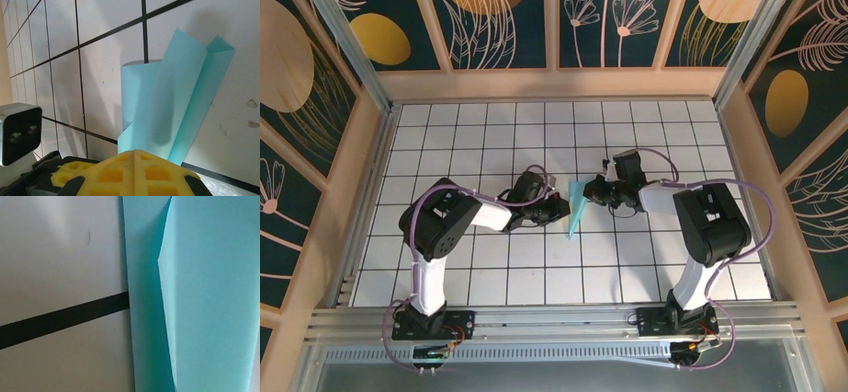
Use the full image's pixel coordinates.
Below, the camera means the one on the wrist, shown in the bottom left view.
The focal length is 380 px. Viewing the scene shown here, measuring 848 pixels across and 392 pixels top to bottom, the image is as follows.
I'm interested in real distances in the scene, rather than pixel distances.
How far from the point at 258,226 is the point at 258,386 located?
0.241ft

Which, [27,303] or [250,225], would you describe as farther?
[250,225]

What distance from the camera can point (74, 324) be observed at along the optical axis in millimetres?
77

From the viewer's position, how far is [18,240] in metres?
0.07

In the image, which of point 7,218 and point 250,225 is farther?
point 250,225

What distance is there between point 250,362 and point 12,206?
7.9cm

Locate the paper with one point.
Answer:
(218, 254)

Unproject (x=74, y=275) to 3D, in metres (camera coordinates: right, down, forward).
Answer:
(-0.011, -0.004, 0.076)

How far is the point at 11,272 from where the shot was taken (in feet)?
0.22

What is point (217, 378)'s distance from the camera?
3.98 inches

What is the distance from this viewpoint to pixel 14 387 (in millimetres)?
69

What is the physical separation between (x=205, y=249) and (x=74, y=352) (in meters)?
0.04

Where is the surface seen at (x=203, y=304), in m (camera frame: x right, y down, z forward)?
(0.019, 0.003, 0.096)

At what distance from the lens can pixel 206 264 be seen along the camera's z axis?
0.10 m

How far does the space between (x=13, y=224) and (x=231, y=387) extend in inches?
2.87

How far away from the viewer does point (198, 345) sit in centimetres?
9.6

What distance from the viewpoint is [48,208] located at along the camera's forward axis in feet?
0.23
